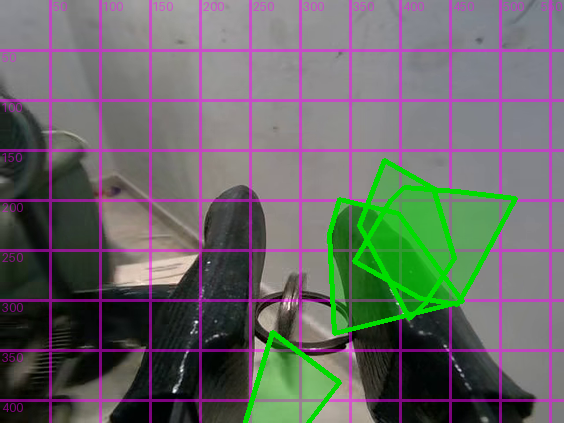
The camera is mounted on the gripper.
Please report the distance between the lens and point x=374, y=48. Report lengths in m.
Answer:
0.60
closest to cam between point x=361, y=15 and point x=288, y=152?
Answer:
point x=361, y=15
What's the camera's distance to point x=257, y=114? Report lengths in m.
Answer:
0.87
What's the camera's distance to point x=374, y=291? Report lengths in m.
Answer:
0.07
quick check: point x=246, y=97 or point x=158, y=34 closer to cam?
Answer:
point x=246, y=97
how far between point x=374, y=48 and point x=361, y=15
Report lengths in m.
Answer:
0.06
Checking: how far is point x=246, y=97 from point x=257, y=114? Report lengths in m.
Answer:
0.05
